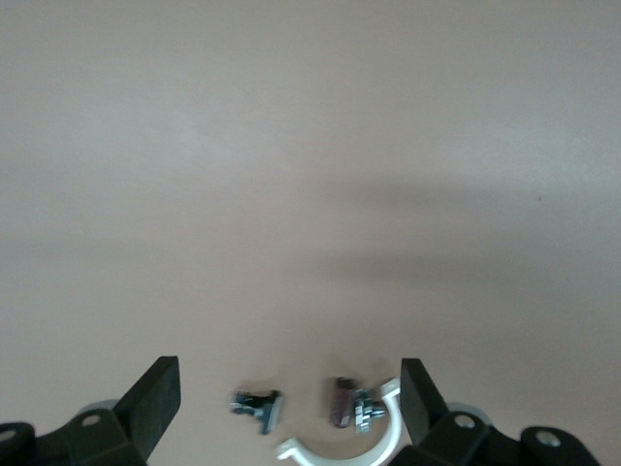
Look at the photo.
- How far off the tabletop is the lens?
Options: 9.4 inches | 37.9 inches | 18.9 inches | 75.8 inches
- 18.9 inches
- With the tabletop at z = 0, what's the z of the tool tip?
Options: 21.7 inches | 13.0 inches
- 13.0 inches
